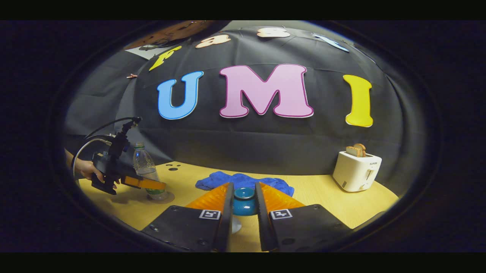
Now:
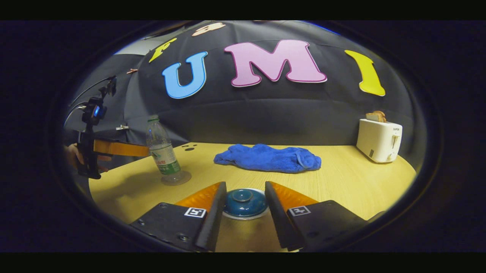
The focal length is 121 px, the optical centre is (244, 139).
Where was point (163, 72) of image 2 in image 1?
[158, 87]
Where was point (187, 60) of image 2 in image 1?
[183, 78]
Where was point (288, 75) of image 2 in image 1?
[276, 108]
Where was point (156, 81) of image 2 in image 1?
[151, 94]
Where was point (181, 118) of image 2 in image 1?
[168, 137]
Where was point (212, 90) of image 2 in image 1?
[201, 115]
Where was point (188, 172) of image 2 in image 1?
[171, 193]
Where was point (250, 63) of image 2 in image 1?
[241, 92]
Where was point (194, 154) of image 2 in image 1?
[177, 175]
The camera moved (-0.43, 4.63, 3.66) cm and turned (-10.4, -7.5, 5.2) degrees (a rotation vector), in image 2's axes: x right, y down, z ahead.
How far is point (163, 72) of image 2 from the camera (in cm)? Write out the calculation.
In image 1: (158, 87)
Lens distortion: too large to triangulate
Depth by eye ≈ 53.7 cm
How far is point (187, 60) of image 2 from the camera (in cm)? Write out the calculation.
In image 1: (183, 78)
Lens distortion: too large to triangulate
Depth by eye ≈ 46.5 cm
